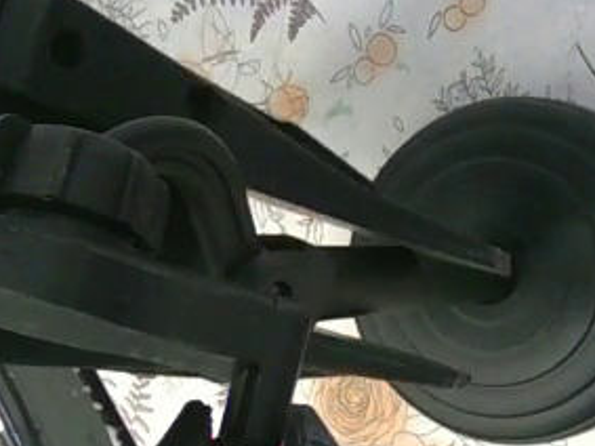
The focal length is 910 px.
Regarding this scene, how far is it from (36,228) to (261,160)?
85mm

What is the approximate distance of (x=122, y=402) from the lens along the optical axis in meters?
0.407

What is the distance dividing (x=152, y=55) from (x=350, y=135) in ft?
0.525

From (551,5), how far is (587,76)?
0.089 feet

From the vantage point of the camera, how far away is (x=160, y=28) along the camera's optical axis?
0.402m

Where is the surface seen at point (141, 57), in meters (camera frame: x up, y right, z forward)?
(0.034, -0.033, 0.192)

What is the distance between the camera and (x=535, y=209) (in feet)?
0.934

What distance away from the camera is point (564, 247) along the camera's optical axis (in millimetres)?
279

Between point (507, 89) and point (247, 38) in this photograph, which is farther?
point (247, 38)

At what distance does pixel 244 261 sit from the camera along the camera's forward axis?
176 millimetres

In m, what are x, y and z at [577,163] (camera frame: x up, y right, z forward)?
(0.017, 0.084, 0.280)

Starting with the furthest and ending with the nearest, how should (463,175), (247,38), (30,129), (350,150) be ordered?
(247,38), (350,150), (463,175), (30,129)

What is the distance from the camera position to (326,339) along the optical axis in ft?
0.676

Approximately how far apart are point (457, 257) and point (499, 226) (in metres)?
0.077

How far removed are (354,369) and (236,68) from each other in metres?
0.196

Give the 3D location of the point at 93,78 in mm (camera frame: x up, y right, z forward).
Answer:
(29, -41, 186)

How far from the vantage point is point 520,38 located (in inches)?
12.20

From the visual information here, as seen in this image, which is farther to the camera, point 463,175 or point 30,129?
point 463,175

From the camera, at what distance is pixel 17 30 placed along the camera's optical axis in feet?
0.590

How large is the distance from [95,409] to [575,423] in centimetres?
22.7

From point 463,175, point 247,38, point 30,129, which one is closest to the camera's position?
point 30,129

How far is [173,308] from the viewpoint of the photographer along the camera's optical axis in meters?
0.129
